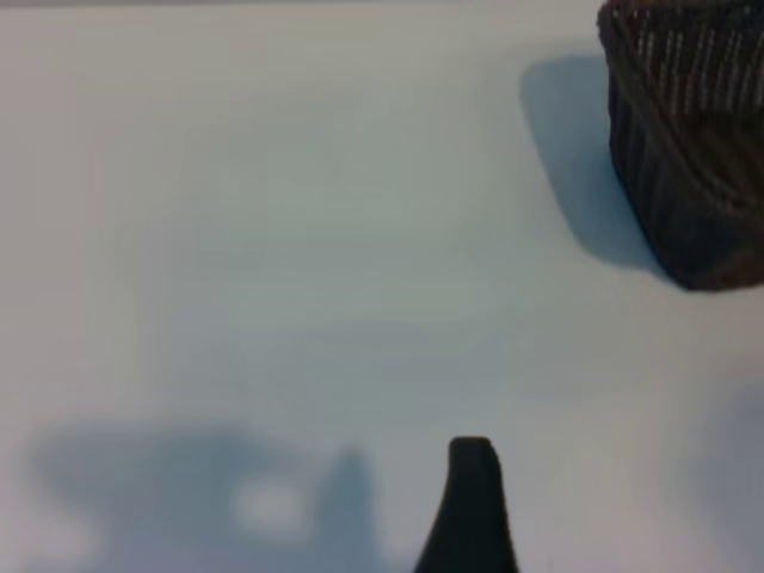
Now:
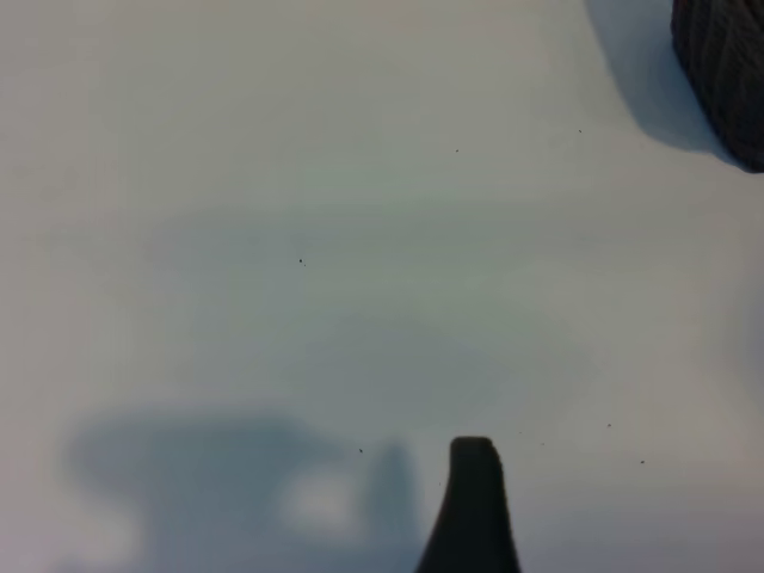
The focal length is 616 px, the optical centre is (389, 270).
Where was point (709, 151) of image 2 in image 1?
[646, 268]
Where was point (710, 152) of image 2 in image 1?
[648, 270]
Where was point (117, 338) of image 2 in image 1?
[46, 475]
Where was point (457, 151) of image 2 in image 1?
[404, 263]
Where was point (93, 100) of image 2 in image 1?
[32, 206]
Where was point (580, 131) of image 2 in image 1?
[523, 244]
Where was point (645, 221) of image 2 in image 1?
[585, 339]
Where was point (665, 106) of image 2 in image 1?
[603, 219]
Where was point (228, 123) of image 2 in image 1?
[173, 232]
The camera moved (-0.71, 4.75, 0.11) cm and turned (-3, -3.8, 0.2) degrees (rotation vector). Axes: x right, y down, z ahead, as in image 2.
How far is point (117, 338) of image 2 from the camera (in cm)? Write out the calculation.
Same point in image 1: (46, 475)
Lens distortion: small
Without the rotation = (46, 475) rotated by (3, 3.8, -0.2) degrees = (103, 435)
Shift in y = 435 - 338 = 97 px
Pixels from centre = 435 - 270 = 165 px
Depth = (focal length * move down - pixels from centre * move ahead) / shift = (616 * 4.75 - 165 * 0.11) / 97 = (2926 - 18.15) / 97 = 2907.85 / 97 = 30.0 cm
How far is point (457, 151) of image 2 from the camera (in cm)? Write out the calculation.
Same point in image 1: (404, 263)
Lens distortion: small
Without the rotation = (404, 263) rotated by (3, 3.8, -0.2) degrees = (445, 230)
Shift in y = 230 - 151 = 79 px
Pixels from centre = 230 - 270 = -40 px
Depth = (focal length * move down - pixels from centre * move ahead) / shift = (616 * 4.75 - (-40) * 0.11) / 79 = (2926 - (-4.4)) / 79 = 2930.4 / 79 = 37.1 cm
